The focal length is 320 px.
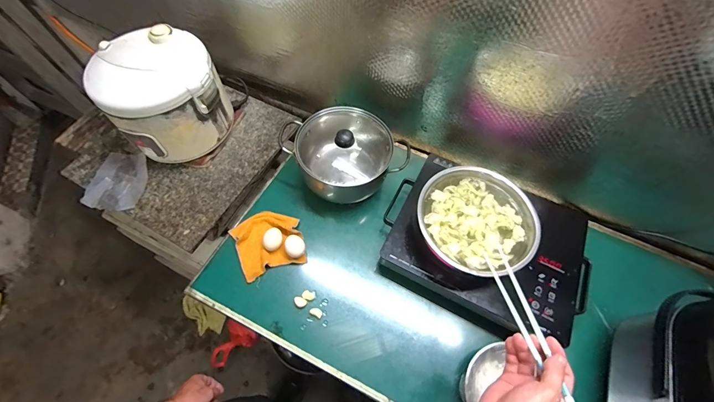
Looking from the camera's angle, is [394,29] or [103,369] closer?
[394,29]

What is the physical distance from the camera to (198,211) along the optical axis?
2.582 ft

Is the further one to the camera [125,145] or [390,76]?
[125,145]

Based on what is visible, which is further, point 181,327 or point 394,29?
point 181,327

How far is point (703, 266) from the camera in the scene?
2.654ft

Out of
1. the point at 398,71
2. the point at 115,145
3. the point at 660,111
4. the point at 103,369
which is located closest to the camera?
the point at 660,111

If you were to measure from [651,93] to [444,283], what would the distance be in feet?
1.616

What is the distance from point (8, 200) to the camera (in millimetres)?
1590

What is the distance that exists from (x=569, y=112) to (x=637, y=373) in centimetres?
47.8

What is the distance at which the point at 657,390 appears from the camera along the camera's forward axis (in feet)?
1.592

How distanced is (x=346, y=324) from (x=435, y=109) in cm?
52.9

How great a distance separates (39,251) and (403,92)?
6.097 ft

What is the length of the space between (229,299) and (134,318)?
1.081 m

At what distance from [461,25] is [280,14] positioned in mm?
419

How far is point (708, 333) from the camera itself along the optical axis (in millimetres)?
492

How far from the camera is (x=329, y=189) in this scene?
0.754 metres

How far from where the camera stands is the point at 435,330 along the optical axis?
2.149ft

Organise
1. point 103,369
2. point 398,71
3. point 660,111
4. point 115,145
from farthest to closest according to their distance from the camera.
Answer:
point 103,369
point 115,145
point 398,71
point 660,111

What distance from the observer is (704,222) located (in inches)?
28.09

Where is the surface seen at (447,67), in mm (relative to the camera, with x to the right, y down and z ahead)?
(191, -281, 667)

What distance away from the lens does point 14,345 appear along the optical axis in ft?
4.329

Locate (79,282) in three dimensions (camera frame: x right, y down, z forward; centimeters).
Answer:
(-126.3, 36.9, 143.9)

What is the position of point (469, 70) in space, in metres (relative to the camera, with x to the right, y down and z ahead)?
(0.230, -0.268, 0.648)
